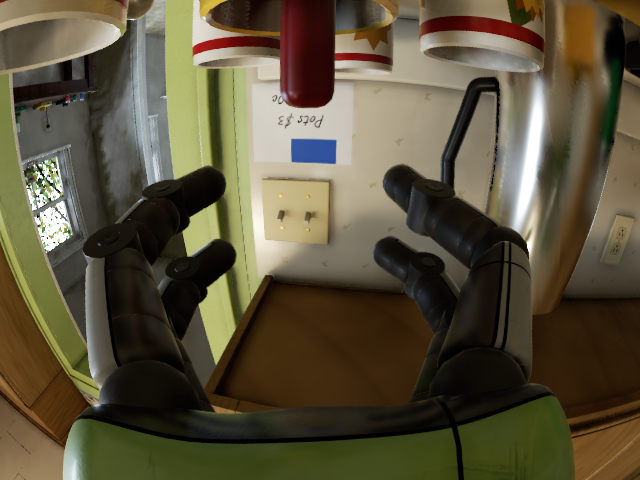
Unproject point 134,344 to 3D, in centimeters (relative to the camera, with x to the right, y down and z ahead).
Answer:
(-3.2, 1.8, 4.5)

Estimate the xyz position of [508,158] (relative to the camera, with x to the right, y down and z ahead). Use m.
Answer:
(0.157, -0.068, 0.215)

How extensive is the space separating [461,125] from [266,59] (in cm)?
19.4

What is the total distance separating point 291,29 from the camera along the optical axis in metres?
0.091

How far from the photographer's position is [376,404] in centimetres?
34.2

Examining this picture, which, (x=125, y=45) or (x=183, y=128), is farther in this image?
(x=125, y=45)

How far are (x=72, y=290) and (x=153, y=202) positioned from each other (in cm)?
312.3

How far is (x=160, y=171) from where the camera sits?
140.83 inches

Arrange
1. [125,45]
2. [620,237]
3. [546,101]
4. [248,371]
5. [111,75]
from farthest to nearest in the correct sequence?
[111,75]
[125,45]
[620,237]
[248,371]
[546,101]

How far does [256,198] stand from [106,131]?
2778 millimetres

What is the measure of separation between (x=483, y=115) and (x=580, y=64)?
0.917 feet

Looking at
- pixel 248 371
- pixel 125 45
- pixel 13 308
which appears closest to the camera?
pixel 248 371

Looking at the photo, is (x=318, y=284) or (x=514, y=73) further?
(x=318, y=284)

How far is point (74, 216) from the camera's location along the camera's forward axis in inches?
89.32

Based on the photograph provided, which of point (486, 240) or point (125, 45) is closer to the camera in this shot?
point (486, 240)

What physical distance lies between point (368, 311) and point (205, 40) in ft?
1.508

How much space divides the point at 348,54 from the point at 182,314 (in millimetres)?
259

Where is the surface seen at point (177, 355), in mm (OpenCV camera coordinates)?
(-27, 22, 51)

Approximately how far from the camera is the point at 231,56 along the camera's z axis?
17.6 cm

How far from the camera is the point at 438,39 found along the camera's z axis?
0.118m

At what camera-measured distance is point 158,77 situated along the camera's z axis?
3.163 meters

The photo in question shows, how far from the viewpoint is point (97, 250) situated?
6.7cm

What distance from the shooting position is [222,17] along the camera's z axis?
9.5 cm
